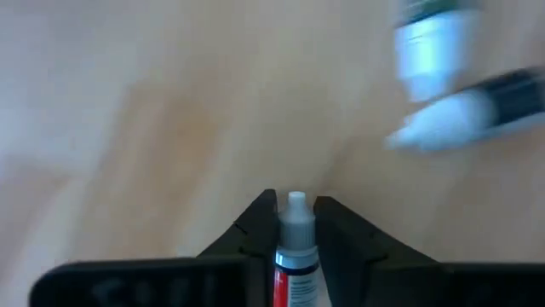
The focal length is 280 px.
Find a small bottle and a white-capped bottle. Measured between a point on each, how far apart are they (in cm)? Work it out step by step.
Small bottle: at (500, 105), depth ≈ 9.3 cm
White-capped bottle: at (438, 20), depth ≈ 9.8 cm
Offset across the image ≈ 3.6 cm
Depth offset = 9.8 - 9.3 = 0.5 cm
Straight-line distance = √(offset across the image² + depth offset²) = √(3.6² + 0.5²) = 3.6 cm
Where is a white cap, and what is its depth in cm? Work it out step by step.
Pixel: (298, 217)
Opposite edges: (297, 192), (297, 250)
Size in pixels = 250 - 192 = 58 px
Actual size ≈ 2.0 cm
Distance = focal length × actual size / size in pixels = 280 × 2.0 / 58 = 9.7 cm
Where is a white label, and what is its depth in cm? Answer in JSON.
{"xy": [303, 284], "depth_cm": 9.6}
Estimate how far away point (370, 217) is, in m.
0.119
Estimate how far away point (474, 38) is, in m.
0.108
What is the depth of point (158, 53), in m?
0.113
